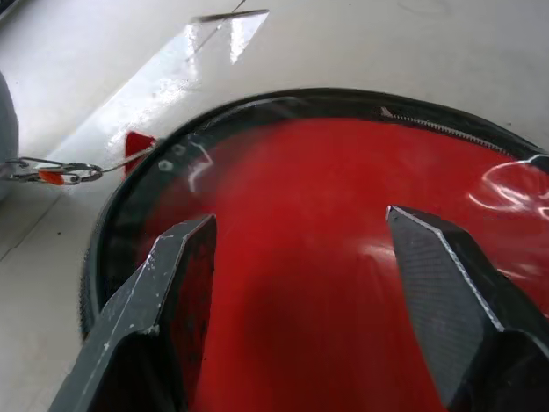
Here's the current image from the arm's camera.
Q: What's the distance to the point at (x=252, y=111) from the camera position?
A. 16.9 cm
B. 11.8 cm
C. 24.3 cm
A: A.
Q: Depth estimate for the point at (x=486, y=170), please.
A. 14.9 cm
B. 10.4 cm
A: A.
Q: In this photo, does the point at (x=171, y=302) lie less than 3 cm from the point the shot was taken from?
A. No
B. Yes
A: A.
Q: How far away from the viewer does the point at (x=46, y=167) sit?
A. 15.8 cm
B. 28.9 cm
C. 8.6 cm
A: A.
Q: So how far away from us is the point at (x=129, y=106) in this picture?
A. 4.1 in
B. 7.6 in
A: B.
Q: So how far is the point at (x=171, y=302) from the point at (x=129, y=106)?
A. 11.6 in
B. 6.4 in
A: B.
